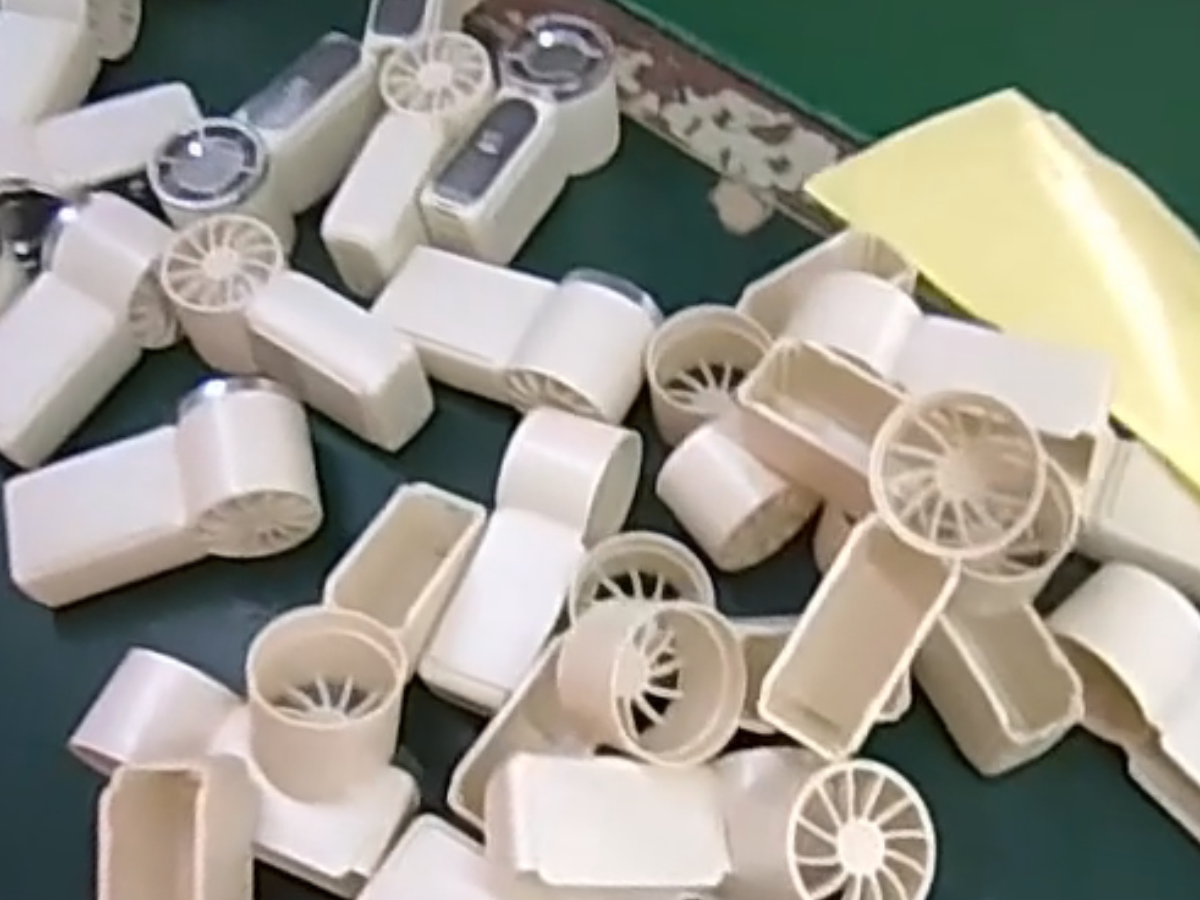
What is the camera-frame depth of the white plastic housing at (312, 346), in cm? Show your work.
Edge pixels: (172, 237), (415, 437)
Physical size across the view ≈ 10.4 cm
Size in pixels = √((415 − 172)² + (437 − 237)²) = 315 px
Focal length ≈ 1370 px
Distance from the camera = focal length × physical size ÷ size in pixels = 1370 × 10.4 ÷ 315 = 45.2 cm
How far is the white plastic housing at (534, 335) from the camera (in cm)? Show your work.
Edge pixels: (374, 311), (647, 355)
Physical size across the view ≈ 9.1 cm
Size in pixels = √((647 − 374)² + (355 − 311)²) = 277 px
Distance from the camera = focal length × physical size ÷ size in pixels = 1370 × 9.1 ÷ 277 = 45.0 cm
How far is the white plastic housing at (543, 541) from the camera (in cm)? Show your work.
Edge pixels: (593, 419), (473, 711)
Physical size across the view ≈ 9.5 cm
Size in pixels = √((593 − 473)² + (711 − 419)²) = 316 px
Distance from the camera = focal length × physical size ÷ size in pixels = 1370 × 9.5 ÷ 316 = 41.2 cm
